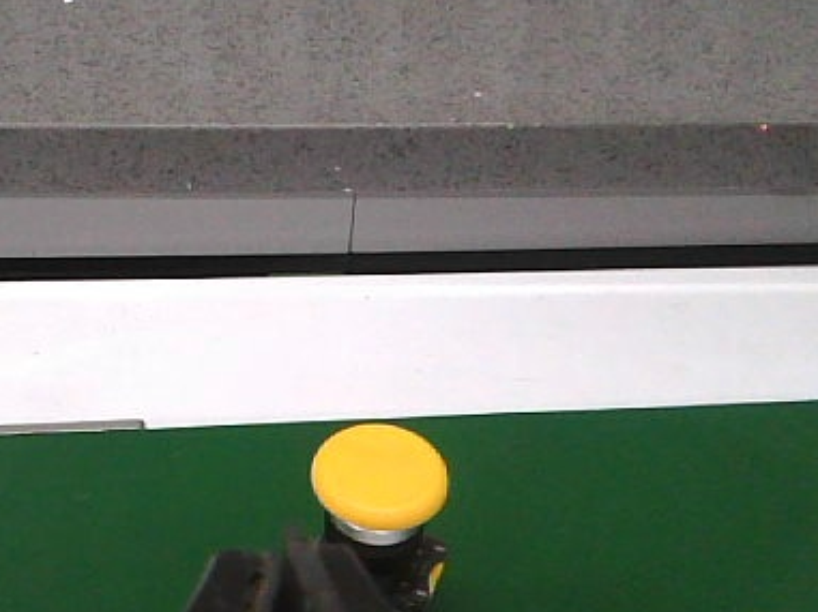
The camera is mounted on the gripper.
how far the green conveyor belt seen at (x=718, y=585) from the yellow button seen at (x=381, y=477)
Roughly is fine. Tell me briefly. It comes to 141 mm.
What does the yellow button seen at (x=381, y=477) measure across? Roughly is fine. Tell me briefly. 38 mm
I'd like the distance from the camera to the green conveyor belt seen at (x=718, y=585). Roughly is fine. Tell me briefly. 358 mm from the camera.
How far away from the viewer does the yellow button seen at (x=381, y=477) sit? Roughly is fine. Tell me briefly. I'd estimate 296 mm.
